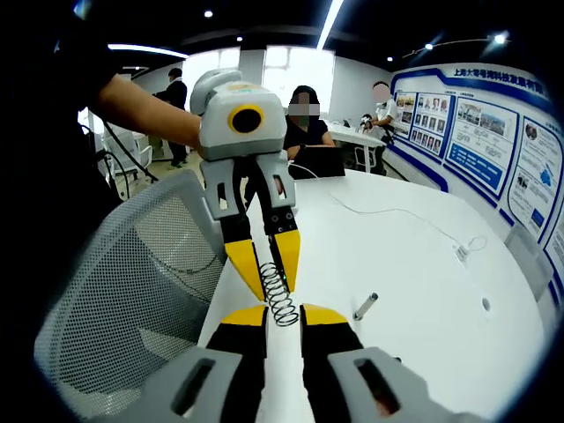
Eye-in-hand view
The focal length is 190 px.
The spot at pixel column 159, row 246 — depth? 22.0 centimetres
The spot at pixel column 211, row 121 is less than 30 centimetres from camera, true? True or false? True
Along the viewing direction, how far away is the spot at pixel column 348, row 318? 23.2 centimetres
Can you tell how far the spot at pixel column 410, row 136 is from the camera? 277.9 centimetres
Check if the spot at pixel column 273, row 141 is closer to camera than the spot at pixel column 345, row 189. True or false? True
